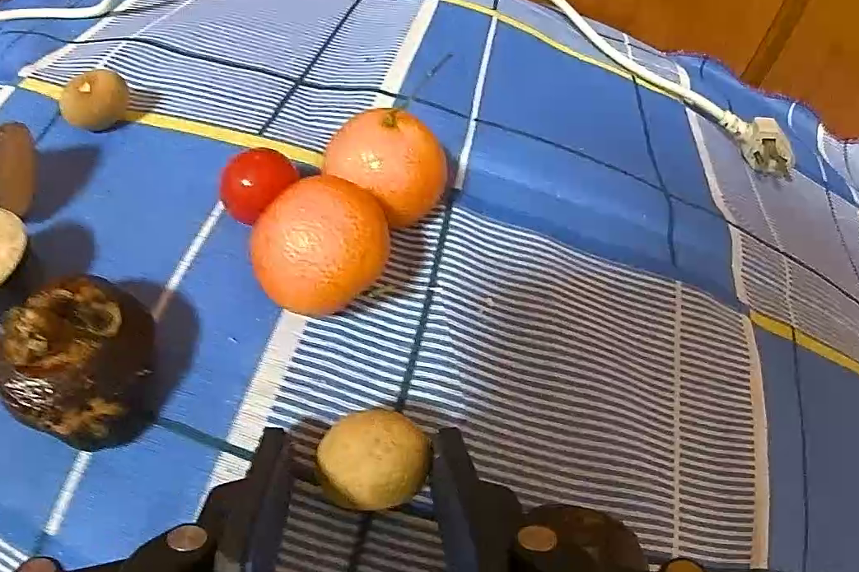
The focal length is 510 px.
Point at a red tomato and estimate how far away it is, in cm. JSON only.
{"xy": [254, 183], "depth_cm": 15.0}
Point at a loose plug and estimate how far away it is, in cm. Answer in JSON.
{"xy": [767, 145], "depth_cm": 21.4}
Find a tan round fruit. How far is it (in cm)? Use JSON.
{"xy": [93, 99], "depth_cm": 16.5}
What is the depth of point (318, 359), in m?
0.142
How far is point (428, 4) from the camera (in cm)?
24.9
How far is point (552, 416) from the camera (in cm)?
13.9
